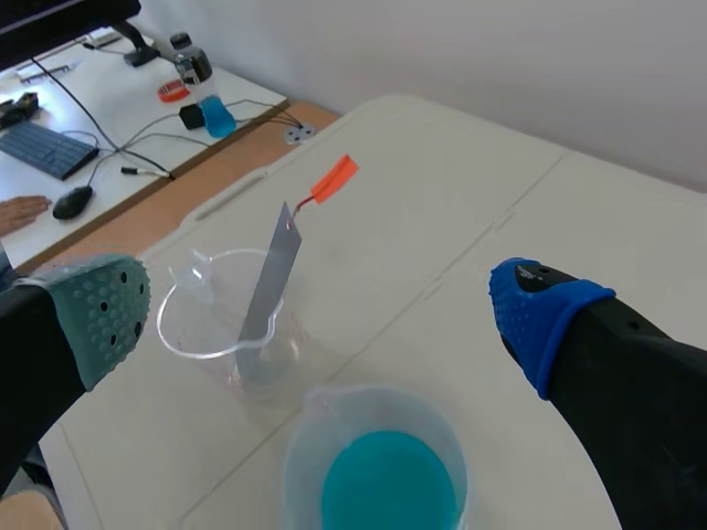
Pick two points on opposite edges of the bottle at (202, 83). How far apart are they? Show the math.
Actual size: about 5.8 cm
Endpoints: (190, 90), (214, 78)
Apparent size = sqrt((214 - 190)^2 + (90 - 78)^2) = 27 px
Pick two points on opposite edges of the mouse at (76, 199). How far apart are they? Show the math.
Actual size: about 9.8 cm
Endpoints: (54, 218), (91, 188)
Apparent size = sqrt((91 - 54)^2 + (218 - 188)^2) = 48 px
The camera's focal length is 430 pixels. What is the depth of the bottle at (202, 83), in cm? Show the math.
Depth = focal length * actual size / apparent size = 430 * 5.8 / 27 = 92.4 cm
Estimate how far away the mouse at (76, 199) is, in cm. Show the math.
Depth = focal length * actual size / apparent size = 430 * 9.8 / 48 = 87.8 cm
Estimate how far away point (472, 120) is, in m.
0.530
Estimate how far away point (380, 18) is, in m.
0.732
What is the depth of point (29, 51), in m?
1.104
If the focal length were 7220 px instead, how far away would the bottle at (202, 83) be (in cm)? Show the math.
Depth = focal length * actual size / apparent size = 7220 * 5.8 / 27 = 1551.0 cm
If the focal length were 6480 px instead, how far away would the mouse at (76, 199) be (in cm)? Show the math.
Depth = focal length * actual size / apparent size = 6480 * 9.8 / 48 = 1323.0 cm
